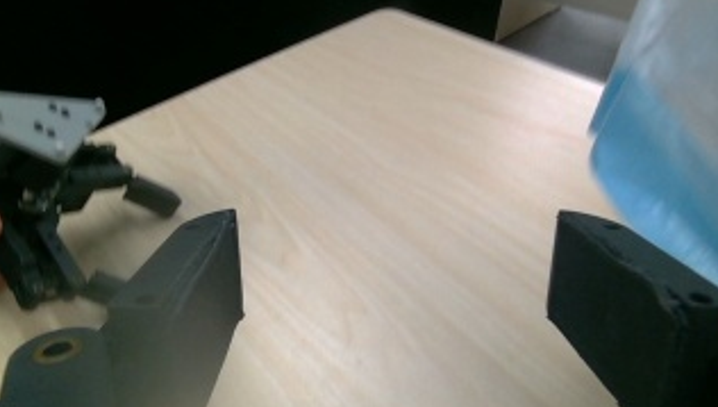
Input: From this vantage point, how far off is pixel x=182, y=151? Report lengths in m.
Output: 0.474 m.
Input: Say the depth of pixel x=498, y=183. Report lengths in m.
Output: Depth: 0.398 m.
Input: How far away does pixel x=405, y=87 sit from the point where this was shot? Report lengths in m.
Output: About 0.522 m from the camera.
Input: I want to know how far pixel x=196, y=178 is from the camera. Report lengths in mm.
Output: Looks like 440 mm.
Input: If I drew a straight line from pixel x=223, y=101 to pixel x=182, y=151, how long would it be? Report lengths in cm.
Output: Estimated: 9.0 cm.
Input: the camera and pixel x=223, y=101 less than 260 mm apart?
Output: No.
